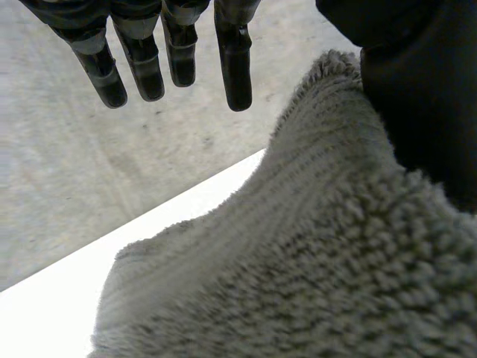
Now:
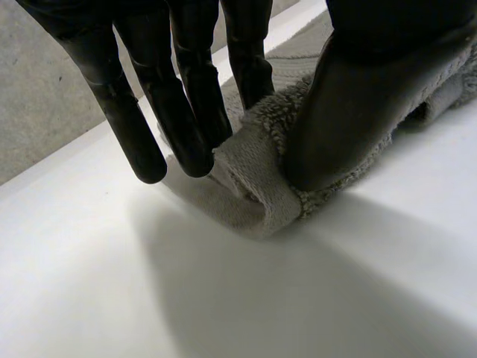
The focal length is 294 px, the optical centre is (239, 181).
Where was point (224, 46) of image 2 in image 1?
[184, 191]
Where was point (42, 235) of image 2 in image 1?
out of view
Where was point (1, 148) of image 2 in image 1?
out of view
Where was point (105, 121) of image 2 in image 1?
[24, 280]
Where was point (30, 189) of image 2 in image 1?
out of view
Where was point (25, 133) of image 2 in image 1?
out of view
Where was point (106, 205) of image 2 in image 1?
out of view
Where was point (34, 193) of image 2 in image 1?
out of view
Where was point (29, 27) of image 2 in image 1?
out of view
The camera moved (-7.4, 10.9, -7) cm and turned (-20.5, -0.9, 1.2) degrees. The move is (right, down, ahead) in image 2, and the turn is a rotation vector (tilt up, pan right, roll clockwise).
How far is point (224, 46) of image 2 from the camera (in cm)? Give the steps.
Match in image 1: (184, 191)
Lens distortion: small
With the camera's turn undone = (184, 191) rotated by (20.5, 0.9, -1.2) degrees = (185, 84)
Disparity in x = 185 - 224 = -39 px
Pixels from centre = 185 - 239 = -54 px
Depth = (focal length * move right - pixels from centre * move ahead) / disparity = (294 * (-7.4) - (-54) * (-7)) / (-39) = (-2175.6 - 378) / (-39) = -2553.6 / (-39) = 65.5 cm
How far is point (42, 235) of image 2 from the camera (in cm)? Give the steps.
Match in image 1: out of view, so can't triangulate
Estimated depth ~ 32.4 cm
